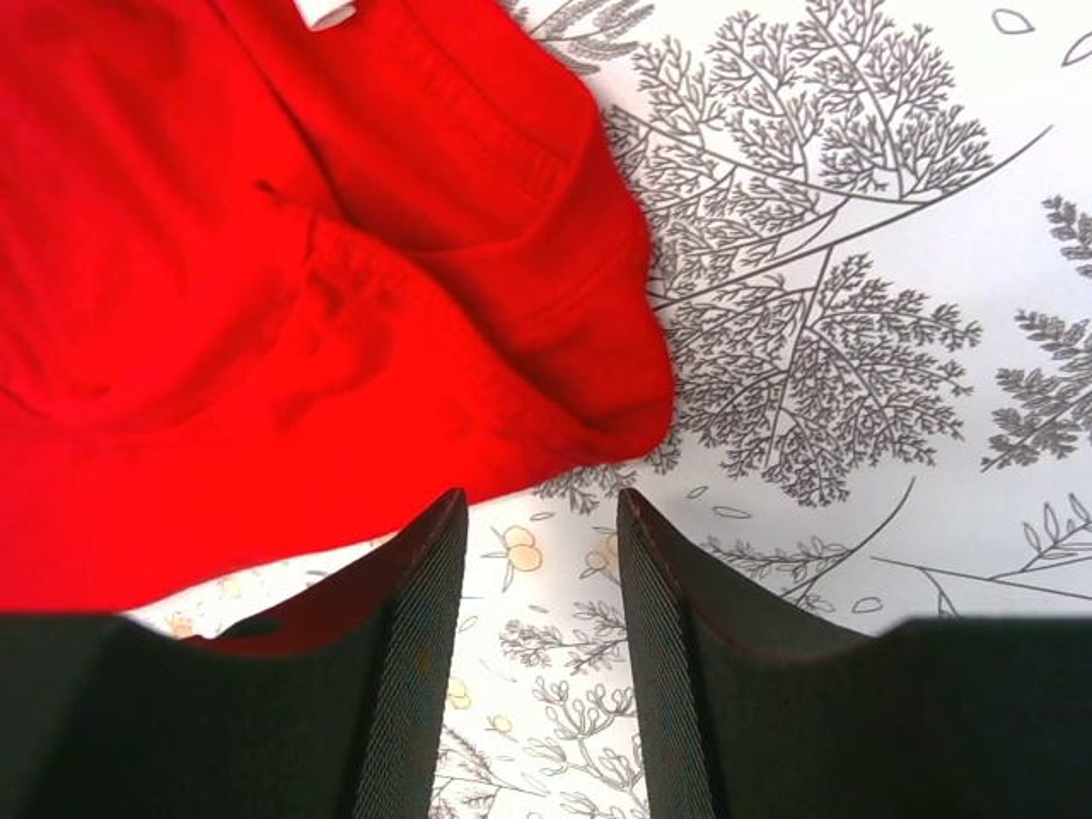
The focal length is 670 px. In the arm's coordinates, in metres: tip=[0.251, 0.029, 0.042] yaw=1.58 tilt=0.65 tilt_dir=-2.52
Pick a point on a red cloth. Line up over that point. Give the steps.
Red cloth: pixel (325, 277)
Where the gripper would land: (575, 467)
Gap right in the image ≈ -0.062 m
Gap up in the image ≈ 0.046 m
Image right, in the arm's axes = (cos(yaw), sin(yaw)) = (cos(1.58), sin(1.58)) = (-0.009, 1.000)
Image up, in the arm's axes = (-sin(yaw), cos(yaw)) = (-1.000, -0.009)
Move = gap right · image right + gap up · image up = -0.062 · (-0.009, 1.000) + 0.046 · (-1.000, -0.009) = (-0.045, -0.062) m
Goal = tip + move = (0.251, 0.029) + (-0.045, -0.062) = (0.206, -0.033) m
Distance to move = √((-0.045)² + (-0.062)²) = 0.077 m
Lined up before moving (within 0.02 m)? 0.077 ≥ 0.02, so no
